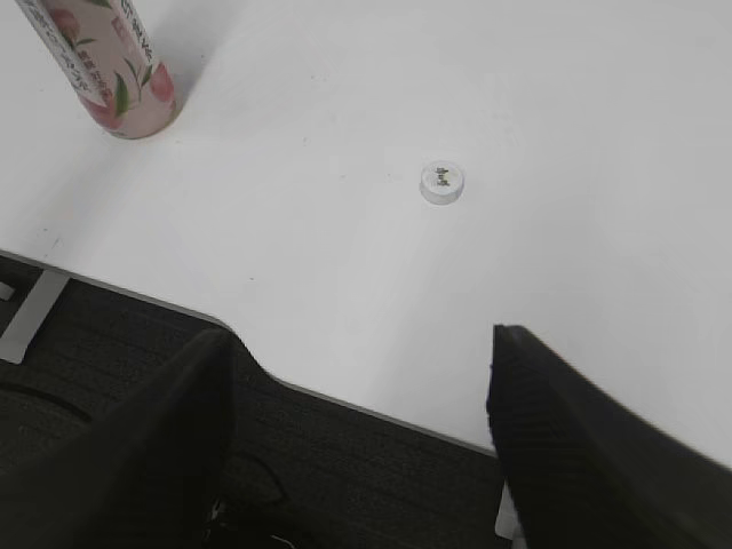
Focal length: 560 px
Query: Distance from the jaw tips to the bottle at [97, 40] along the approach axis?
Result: Approx. 0.270 m.
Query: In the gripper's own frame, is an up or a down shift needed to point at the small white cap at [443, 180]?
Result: Down.
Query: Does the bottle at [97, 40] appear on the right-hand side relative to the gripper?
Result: No.
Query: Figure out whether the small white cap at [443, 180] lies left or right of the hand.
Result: Right.
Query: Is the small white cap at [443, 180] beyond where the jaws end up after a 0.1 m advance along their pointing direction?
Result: Yes.
